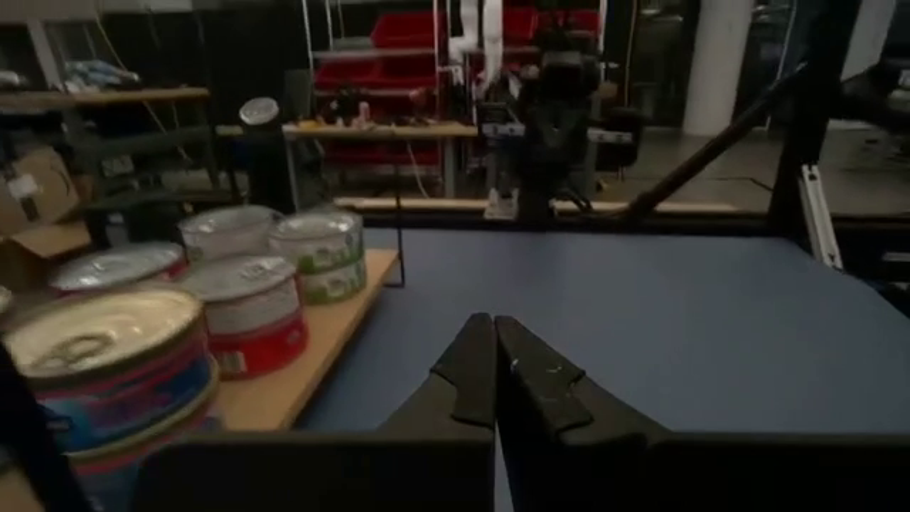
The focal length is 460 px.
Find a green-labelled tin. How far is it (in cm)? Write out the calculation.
Location: (317, 236)
Endpoints: (271, 246), (361, 240)
Apparent span = √((361 − 271)² + (246 − 240)²) = 90 px
Actual span ≈ 7.8 cm
Distance = focal length × actual span ÷ apparent span = 460 × 7.8 ÷ 90 = 39.9 cm
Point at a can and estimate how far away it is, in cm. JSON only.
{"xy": [105, 349], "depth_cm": 20.4}
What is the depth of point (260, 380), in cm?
31.6
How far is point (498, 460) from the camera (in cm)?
30.2
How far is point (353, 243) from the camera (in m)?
0.417
